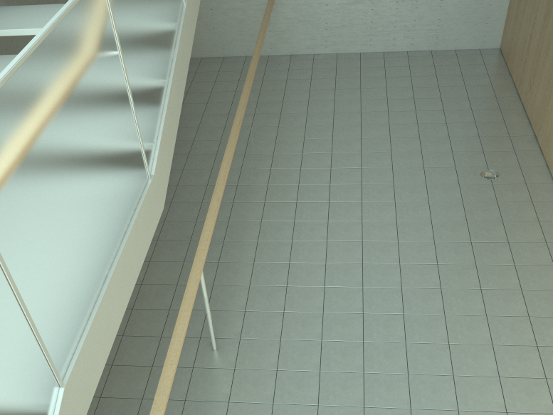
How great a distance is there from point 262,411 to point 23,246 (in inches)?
98.0

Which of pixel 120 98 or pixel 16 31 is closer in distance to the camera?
pixel 120 98

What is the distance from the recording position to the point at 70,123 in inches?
99.6

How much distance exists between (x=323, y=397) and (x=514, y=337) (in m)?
1.57

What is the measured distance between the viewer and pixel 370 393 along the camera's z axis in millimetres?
4167

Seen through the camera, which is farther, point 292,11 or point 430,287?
point 292,11

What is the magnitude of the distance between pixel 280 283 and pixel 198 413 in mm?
1511

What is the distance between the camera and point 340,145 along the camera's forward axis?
7.18 metres

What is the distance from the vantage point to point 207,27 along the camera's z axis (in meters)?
9.34

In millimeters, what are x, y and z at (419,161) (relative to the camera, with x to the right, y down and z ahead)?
(1519, -459, 6797)

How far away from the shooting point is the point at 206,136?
24.8 feet

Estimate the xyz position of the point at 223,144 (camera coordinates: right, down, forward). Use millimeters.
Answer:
(-617, -685, 7365)

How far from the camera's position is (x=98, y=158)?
110 inches

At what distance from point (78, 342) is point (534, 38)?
6.70m

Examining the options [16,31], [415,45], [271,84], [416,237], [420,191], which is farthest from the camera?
[415,45]

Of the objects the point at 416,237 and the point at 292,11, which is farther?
the point at 292,11

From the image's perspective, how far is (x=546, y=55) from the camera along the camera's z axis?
7.00 metres

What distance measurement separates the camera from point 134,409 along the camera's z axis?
4147 mm

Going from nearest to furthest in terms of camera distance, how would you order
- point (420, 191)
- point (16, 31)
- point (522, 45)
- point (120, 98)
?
point (120, 98)
point (16, 31)
point (420, 191)
point (522, 45)

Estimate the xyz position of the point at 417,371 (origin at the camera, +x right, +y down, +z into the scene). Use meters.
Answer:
(1.04, 1.18, 4.32)

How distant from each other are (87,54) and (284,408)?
2.55m

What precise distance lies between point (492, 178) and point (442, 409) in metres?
3.11

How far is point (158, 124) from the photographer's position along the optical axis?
12.3ft
